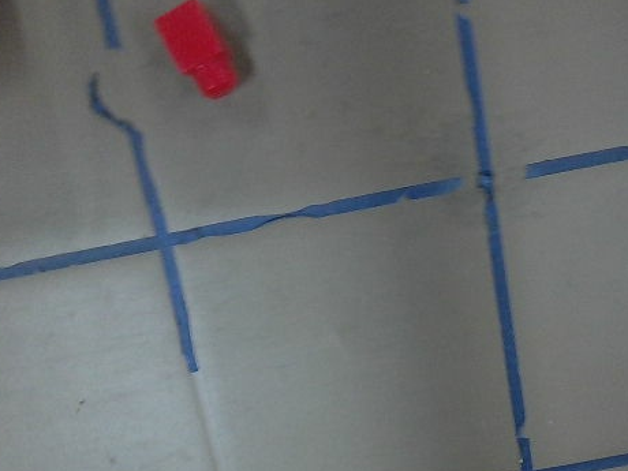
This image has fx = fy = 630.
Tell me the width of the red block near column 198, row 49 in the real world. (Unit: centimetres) About 3.4cm.
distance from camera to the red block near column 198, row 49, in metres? About 0.405m.
